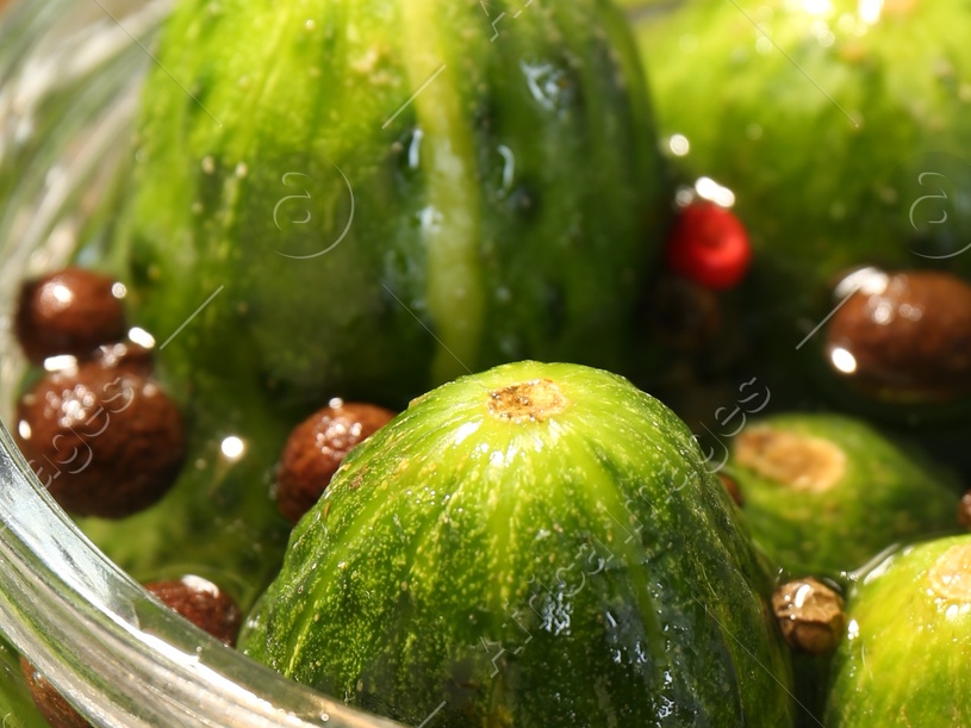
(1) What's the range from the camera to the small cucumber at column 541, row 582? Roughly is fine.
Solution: about 8 inches
